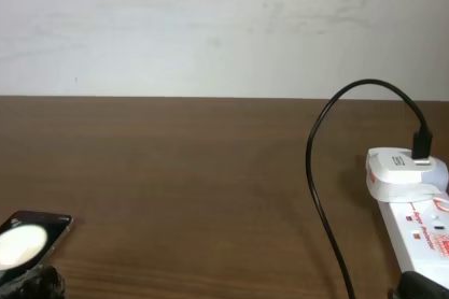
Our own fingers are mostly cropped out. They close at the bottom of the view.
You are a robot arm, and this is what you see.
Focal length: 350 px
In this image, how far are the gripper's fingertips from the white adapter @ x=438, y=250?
0.261 m
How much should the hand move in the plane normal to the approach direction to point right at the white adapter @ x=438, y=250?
Right by 0.171 m / down by 0.117 m
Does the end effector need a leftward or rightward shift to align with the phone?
Left
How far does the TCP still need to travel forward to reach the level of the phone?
0.198 m
